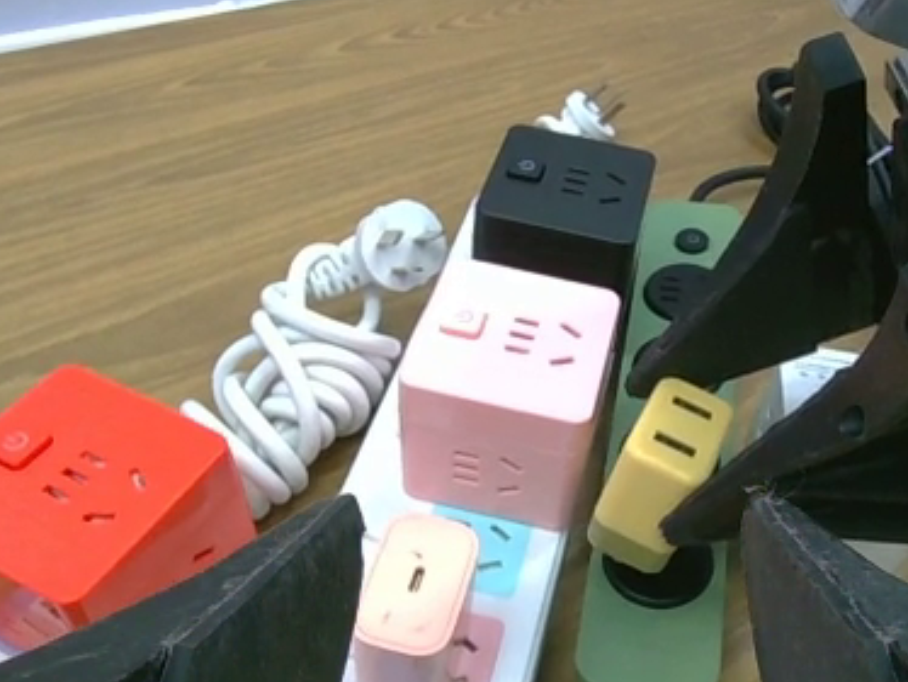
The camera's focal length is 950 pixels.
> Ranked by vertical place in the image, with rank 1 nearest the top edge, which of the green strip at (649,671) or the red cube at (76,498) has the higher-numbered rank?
The green strip
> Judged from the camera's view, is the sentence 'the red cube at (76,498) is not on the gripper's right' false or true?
True
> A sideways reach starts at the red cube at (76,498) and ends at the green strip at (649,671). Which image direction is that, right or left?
Right
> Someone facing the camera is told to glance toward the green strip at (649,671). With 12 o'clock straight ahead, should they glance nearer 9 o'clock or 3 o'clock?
9 o'clock
